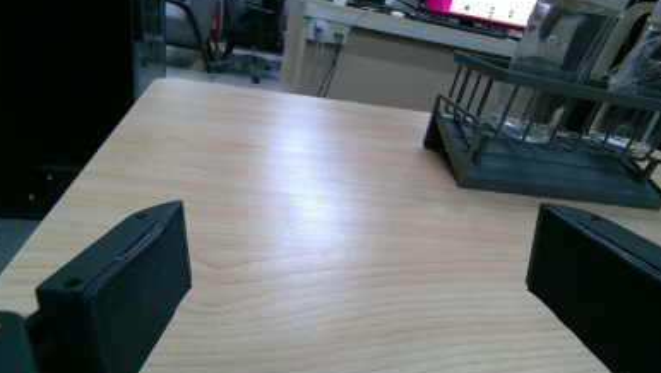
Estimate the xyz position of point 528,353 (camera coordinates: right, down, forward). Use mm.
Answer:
(94, 80, 177)

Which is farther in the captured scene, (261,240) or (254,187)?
(254,187)

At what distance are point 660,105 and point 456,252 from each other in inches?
9.59

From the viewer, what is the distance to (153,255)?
0.074m

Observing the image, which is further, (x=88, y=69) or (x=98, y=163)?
(x=88, y=69)

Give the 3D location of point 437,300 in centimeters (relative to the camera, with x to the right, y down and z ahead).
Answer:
(5.7, 6.0, 19.7)

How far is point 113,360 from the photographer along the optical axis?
6.1 cm

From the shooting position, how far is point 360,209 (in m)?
0.266

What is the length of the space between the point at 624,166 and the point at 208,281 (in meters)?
0.437

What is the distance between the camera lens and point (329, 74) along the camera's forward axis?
1616mm

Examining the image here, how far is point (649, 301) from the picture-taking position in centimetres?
6.3

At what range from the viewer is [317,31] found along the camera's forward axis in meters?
1.526

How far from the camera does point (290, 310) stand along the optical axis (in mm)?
172

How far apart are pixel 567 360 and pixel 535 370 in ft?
0.074

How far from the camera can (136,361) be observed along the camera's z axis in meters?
0.068

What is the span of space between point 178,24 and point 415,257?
3.140 meters

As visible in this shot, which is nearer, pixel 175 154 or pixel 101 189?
pixel 101 189

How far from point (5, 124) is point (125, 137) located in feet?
3.629

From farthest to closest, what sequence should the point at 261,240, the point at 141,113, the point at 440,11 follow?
the point at 440,11 > the point at 141,113 > the point at 261,240

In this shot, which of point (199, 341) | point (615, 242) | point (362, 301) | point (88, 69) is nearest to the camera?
point (615, 242)

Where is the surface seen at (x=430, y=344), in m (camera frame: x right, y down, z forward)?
(0.046, 0.073, 0.170)

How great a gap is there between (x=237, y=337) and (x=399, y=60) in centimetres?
165.4

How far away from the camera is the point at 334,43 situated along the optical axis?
61.32 inches
